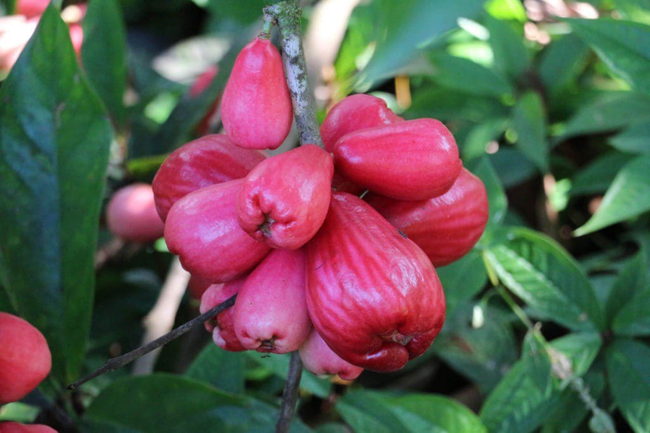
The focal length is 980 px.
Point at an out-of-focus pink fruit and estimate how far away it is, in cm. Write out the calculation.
Position in the image: (134, 214)
Edges: (120, 188), (147, 241)
Apparent size = √((147 − 120)² + (241 − 188)²) = 59 px
Real size ≈ 3.5 cm
Distance = focal length × real size ÷ apparent size = 980 × 3.5 ÷ 59 = 58.1 cm
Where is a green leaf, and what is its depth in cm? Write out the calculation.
Position in the image: (546, 279)
Edges: (503, 243), (602, 326)
Apparent size = √((602 − 503)² + (326 − 243)²) = 129 px
Real size ≈ 6.5 cm
Distance = focal length × real size ÷ apparent size = 980 × 6.5 ÷ 129 = 49.4 cm
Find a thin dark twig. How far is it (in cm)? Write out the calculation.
Position in the image: (154, 344)
Edges: (66, 388), (236, 296)
Apparent size = √((236 − 66)² + (388 − 296)²) = 193 px
Real size ≈ 6.3 cm
Distance = focal length × real size ÷ apparent size = 980 × 6.3 ÷ 193 = 32.0 cm
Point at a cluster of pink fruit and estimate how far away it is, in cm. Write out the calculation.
Position in the image: (319, 224)
Edges: (179, 149), (444, 297)
Apparent size = √((444 − 179)² + (297 − 149)²) = 304 px
Real size ≈ 10.3 cm
Distance = focal length × real size ÷ apparent size = 980 × 10.3 ÷ 304 = 33.2 cm
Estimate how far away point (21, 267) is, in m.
0.431
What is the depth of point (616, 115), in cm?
57.6
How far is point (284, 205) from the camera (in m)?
0.311
